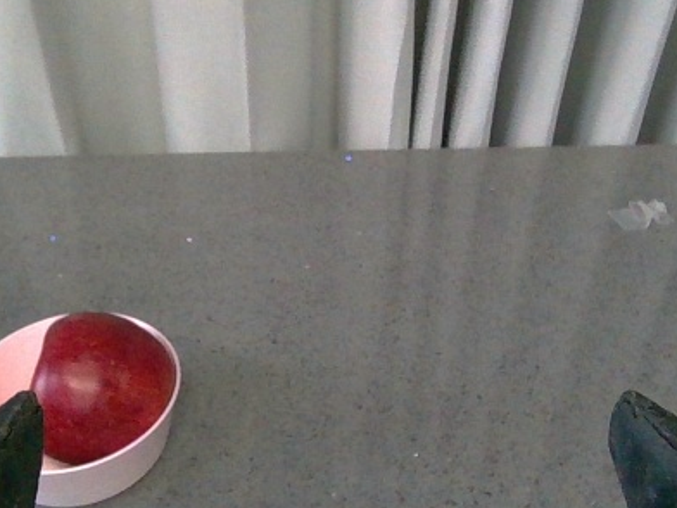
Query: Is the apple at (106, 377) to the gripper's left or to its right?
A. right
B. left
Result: B. left
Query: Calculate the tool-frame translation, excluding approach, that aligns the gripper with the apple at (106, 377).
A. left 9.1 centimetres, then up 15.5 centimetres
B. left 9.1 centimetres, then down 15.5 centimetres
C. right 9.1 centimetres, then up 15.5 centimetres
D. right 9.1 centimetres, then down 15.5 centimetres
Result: B. left 9.1 centimetres, then down 15.5 centimetres
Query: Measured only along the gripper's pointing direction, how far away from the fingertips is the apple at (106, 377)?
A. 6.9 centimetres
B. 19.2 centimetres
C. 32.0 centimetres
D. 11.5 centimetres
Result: B. 19.2 centimetres
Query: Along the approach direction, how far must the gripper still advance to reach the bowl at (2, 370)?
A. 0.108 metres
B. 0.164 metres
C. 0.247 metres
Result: C. 0.247 metres
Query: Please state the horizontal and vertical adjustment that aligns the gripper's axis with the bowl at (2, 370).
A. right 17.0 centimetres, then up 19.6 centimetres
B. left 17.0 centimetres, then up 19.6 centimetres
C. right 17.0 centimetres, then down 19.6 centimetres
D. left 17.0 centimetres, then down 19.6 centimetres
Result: D. left 17.0 centimetres, then down 19.6 centimetres
